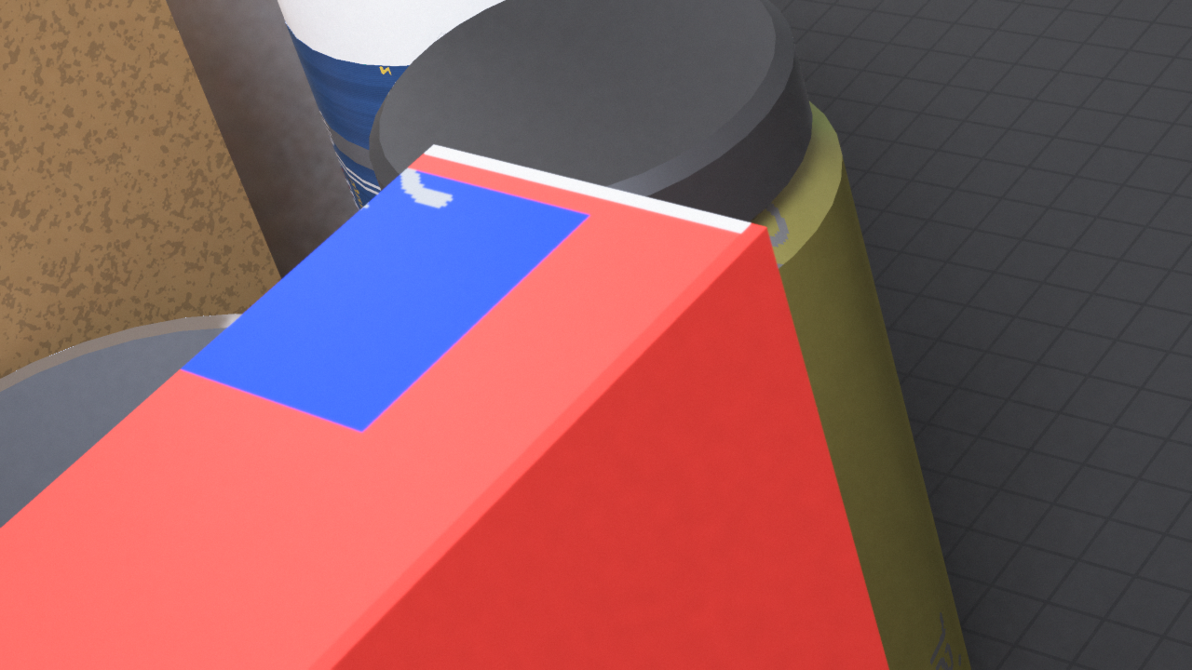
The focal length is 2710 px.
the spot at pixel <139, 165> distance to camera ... 383 mm
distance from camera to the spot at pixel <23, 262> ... 374 mm
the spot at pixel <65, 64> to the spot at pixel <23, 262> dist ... 28 mm
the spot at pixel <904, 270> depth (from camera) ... 510 mm
